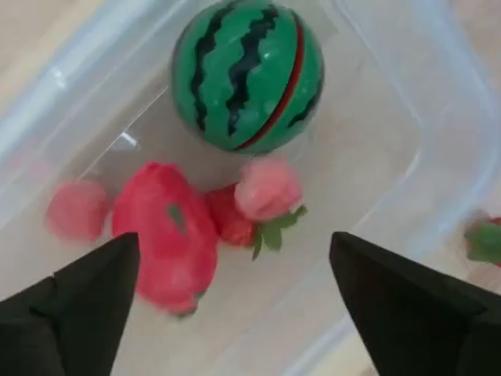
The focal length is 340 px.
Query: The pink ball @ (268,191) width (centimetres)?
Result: Probably around 2.8 cm.
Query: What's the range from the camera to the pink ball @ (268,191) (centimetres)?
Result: It's roughly 14.4 cm from the lens.
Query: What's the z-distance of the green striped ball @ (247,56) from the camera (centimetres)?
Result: It's 11.4 cm away.
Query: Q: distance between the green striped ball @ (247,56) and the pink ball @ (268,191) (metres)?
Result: roughly 0.056 m
